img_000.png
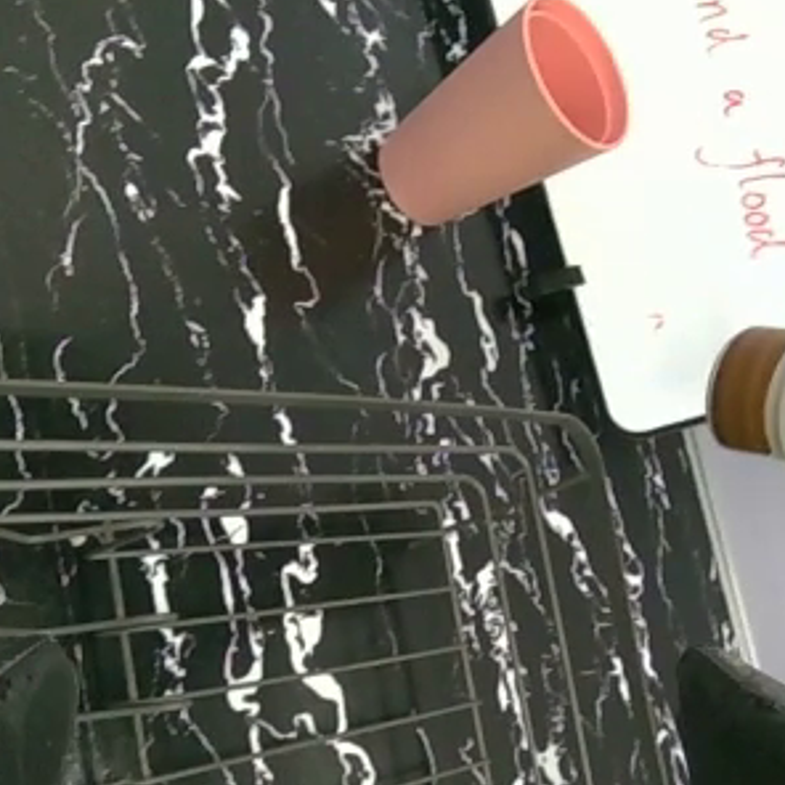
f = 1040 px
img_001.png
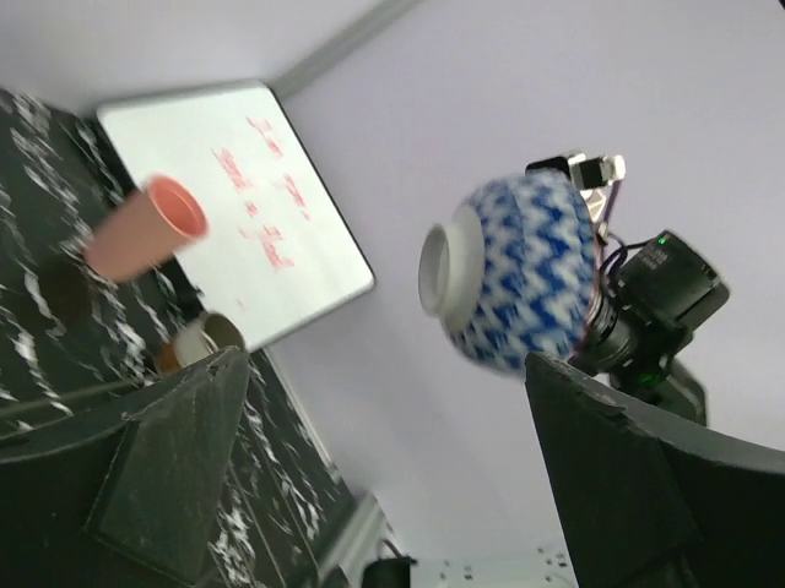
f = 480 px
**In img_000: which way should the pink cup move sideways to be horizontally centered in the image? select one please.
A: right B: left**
B

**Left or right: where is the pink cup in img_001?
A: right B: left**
B

